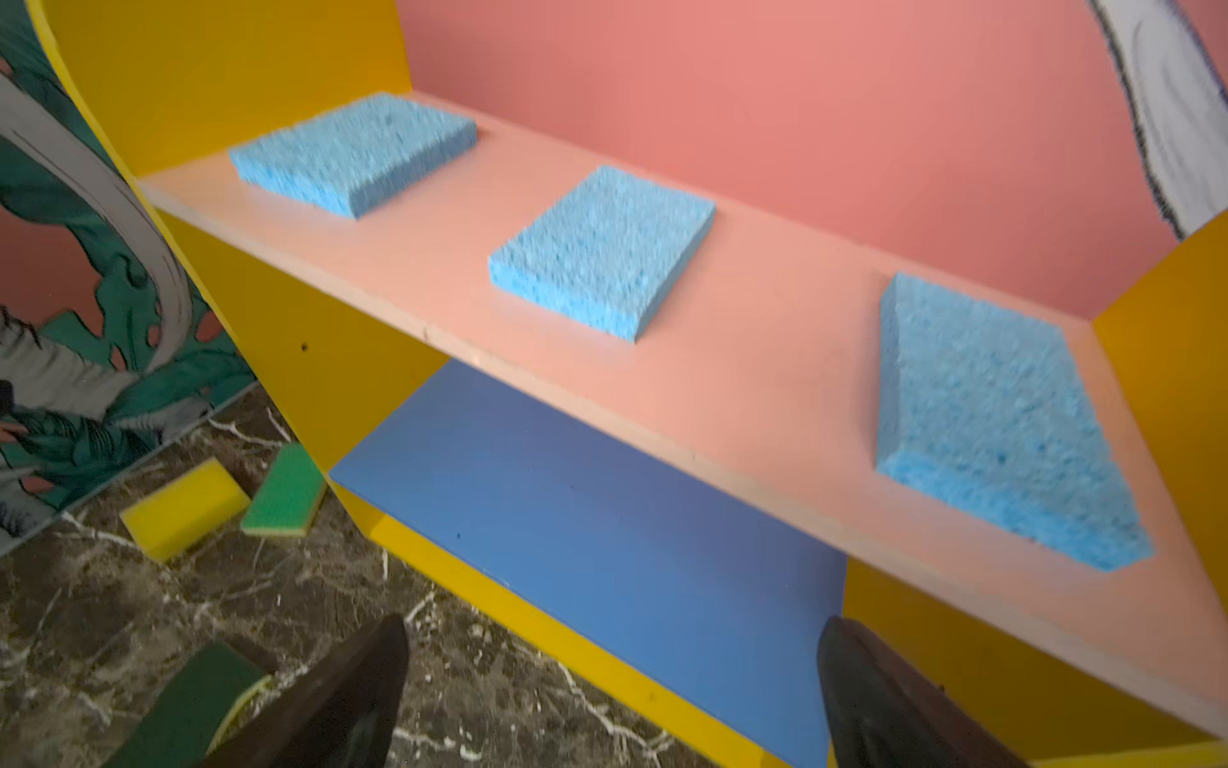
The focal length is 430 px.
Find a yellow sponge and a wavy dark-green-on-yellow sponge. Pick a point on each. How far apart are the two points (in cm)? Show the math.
Yellow sponge: pixel (168, 521), depth ~ 48.8 cm
Wavy dark-green-on-yellow sponge: pixel (279, 513), depth ~ 51.9 cm
Difference across the image ~ 10.3 cm
Depth difference = 51.9 - 48.8 = 3.1 cm
Distance = sqrt(difference across the image**2 + depth difference**2) = sqrt(10.3**2 + 3.1**2) = 10.8 cm
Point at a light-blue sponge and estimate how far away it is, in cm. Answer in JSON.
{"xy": [991, 436], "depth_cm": 15.5}
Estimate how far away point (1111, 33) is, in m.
0.310
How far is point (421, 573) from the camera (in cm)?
51.0
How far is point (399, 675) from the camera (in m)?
0.092
